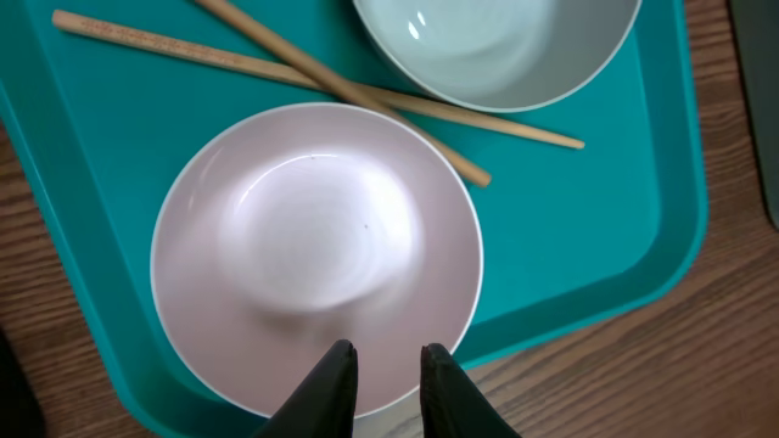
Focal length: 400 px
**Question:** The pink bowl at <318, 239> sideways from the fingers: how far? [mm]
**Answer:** left: 32 mm

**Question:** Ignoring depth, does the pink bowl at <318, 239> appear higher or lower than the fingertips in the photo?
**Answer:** higher

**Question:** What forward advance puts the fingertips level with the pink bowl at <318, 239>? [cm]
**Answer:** approx. 8.8 cm

